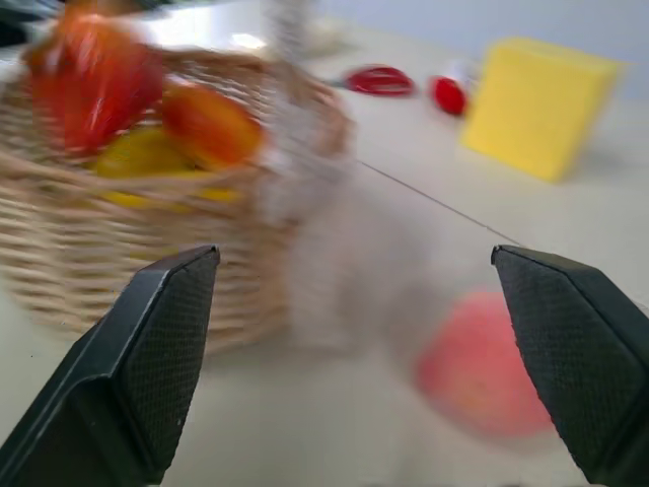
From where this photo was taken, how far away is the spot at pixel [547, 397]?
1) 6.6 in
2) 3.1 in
2
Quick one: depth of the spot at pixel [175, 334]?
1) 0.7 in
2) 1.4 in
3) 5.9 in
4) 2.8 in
4
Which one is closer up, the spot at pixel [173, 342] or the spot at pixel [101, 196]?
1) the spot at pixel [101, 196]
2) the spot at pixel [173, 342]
2
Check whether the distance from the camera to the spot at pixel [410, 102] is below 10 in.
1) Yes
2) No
2
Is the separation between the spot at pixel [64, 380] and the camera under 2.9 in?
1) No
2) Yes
2
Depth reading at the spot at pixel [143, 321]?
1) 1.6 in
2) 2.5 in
2
